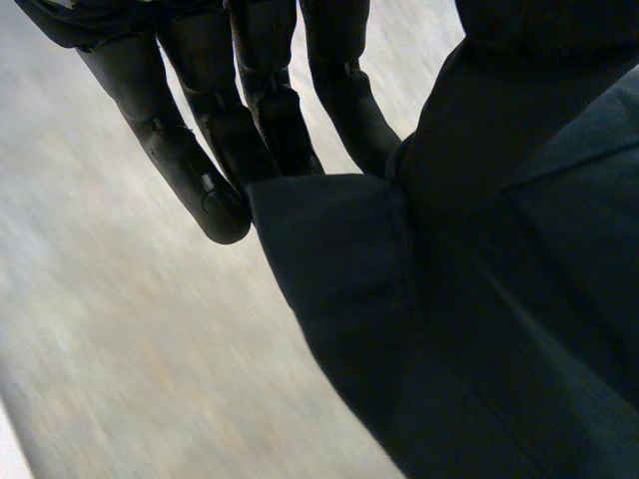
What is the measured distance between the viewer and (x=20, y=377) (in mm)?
635

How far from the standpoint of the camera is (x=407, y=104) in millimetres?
875

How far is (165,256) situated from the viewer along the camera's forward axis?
0.718 meters

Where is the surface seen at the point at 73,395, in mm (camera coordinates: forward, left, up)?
(630, 401, -248)

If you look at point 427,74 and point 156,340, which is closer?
point 156,340

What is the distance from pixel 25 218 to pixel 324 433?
67.0 centimetres

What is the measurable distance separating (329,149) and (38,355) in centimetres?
65.3

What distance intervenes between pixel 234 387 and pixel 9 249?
48.2 cm

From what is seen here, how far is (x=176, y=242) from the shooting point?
0.728 metres

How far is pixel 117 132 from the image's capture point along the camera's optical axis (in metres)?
0.797

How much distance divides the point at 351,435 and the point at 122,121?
750mm

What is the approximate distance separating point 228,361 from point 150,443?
16.9 cm

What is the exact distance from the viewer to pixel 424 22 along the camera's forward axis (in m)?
0.960

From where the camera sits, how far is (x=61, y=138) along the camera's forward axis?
30.91 inches

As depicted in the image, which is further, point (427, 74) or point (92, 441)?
point (427, 74)

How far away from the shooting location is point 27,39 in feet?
2.833

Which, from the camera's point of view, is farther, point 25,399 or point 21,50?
point 21,50

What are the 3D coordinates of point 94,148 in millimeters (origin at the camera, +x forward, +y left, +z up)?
(782, 455, 191)

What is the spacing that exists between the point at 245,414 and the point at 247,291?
204mm

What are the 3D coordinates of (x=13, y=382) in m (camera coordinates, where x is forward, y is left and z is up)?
(0.632, 0.499, -0.228)

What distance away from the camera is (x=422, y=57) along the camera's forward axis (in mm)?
923
